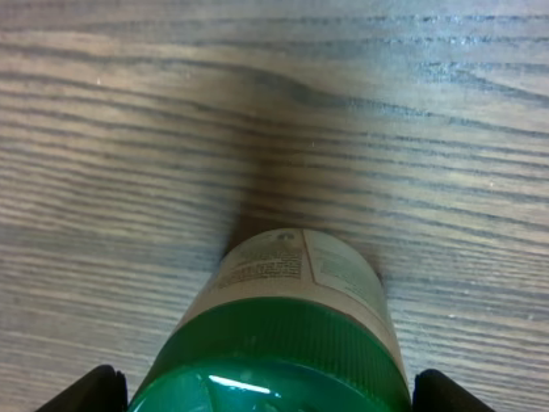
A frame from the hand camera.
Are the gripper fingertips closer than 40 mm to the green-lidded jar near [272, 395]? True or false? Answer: True
